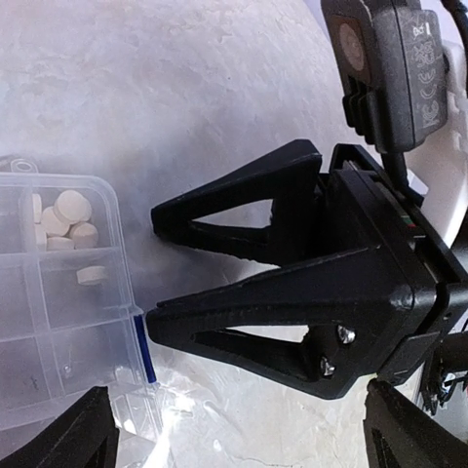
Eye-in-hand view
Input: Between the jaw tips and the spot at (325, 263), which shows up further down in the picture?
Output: In the picture, the jaw tips appear further down.
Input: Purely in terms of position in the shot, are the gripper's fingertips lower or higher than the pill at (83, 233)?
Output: The gripper's fingertips are lower in the shot.
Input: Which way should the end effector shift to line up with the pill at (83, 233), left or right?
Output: Left, no doubt.
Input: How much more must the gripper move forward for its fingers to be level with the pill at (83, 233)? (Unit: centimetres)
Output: 5.5 centimetres along the approach axis.
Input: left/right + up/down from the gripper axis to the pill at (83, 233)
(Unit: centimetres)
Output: The gripper should go 6.2 centimetres to the left and 3.0 centimetres up.
